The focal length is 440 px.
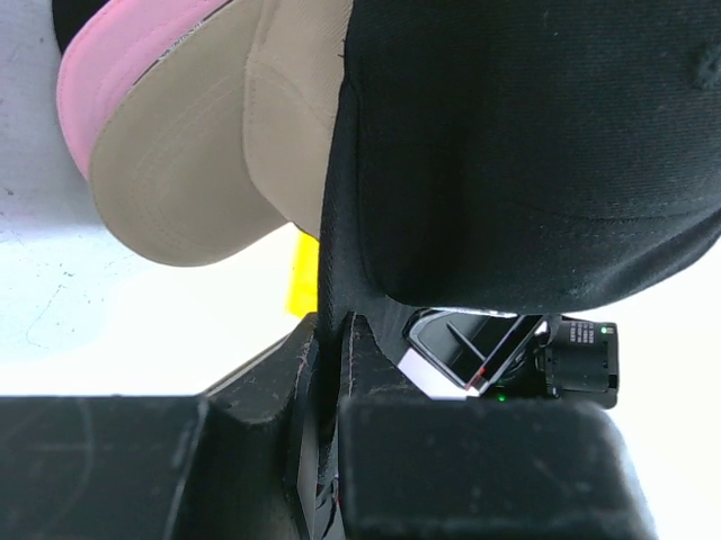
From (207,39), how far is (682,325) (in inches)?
30.41

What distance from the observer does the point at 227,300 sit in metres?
0.402

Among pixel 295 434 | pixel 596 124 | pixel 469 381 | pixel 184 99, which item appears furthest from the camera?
pixel 469 381

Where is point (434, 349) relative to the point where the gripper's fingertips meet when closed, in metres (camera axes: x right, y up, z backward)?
(0.056, -0.030, -0.124)

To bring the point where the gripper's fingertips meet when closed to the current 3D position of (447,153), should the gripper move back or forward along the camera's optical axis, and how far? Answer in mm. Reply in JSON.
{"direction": "back", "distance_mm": 32}

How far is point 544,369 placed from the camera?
364 millimetres

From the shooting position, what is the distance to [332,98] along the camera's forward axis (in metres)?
0.123

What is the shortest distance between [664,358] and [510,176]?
731 millimetres

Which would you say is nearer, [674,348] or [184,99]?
[184,99]

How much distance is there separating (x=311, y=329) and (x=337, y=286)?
0.014 meters

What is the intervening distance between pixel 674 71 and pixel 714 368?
76.3 centimetres

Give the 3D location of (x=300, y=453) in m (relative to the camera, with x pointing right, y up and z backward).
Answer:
(-0.009, -0.032, -0.077)

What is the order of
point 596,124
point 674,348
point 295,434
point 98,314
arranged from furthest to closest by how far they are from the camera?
point 674,348
point 98,314
point 596,124
point 295,434

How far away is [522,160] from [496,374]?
0.742 feet

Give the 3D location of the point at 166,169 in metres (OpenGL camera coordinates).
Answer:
(-0.068, 0.038, -0.161)

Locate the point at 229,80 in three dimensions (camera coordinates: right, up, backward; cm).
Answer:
(-3.9, 6.1, -13.9)

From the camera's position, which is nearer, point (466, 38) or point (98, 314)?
point (466, 38)

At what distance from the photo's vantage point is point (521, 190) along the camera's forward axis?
112 mm

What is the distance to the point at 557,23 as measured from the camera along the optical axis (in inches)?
3.47

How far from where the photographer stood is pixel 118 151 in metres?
0.157

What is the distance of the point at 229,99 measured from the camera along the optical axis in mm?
143

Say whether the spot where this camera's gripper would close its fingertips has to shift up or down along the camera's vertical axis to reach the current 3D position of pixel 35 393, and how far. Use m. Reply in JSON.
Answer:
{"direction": "down", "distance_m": 0.048}

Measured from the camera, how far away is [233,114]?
0.146 m

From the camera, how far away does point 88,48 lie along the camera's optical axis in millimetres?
155

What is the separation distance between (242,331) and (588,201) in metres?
0.397

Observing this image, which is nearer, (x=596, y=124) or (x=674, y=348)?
(x=596, y=124)

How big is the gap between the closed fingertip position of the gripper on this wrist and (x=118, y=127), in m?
0.101
